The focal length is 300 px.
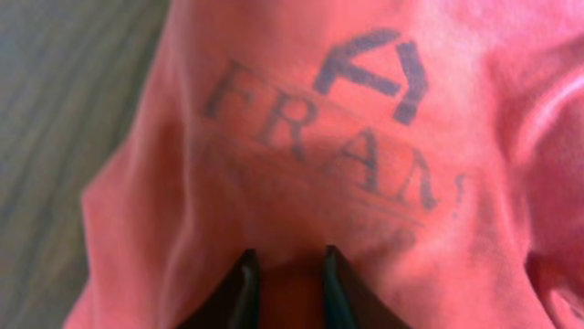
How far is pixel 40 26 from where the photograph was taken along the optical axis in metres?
0.156

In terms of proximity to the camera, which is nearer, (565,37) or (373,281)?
(373,281)

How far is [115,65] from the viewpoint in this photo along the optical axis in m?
0.149

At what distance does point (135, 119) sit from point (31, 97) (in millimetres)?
58

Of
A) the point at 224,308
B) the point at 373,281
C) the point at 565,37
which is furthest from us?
the point at 565,37

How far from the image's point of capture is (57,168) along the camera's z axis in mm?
144

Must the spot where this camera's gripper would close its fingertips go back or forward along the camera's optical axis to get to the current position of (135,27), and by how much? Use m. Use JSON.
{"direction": "forward", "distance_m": 0.056}

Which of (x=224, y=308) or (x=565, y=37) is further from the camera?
(x=565, y=37)

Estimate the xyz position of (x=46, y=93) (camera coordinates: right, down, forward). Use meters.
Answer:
(-0.125, -0.036, 0.150)

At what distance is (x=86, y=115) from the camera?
0.146m

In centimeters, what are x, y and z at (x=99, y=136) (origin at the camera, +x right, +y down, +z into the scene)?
(-9.3, -1.3, 14.4)

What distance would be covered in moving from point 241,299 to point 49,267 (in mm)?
127

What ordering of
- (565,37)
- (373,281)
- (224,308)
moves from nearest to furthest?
(224,308) < (373,281) < (565,37)

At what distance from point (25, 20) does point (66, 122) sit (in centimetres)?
6.4

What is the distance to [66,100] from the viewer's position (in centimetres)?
14.9

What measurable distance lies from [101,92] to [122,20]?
40 mm

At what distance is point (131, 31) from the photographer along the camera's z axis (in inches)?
5.95

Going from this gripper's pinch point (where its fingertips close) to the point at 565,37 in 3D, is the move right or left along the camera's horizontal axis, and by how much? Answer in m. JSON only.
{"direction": "right", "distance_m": 0.128}

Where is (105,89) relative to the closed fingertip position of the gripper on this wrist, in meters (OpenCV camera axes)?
(-0.092, -0.072, 0.053)

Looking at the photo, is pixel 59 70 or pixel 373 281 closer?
pixel 373 281

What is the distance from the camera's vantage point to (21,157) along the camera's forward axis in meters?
0.146

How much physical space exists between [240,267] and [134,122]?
103 mm

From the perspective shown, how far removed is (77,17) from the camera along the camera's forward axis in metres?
0.155

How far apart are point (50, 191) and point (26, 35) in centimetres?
8.6

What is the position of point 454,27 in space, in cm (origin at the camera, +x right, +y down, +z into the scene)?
(7.9, -6.5, 14.0)

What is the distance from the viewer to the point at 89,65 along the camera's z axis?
150 mm

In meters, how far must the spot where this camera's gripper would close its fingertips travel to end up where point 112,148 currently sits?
0.106
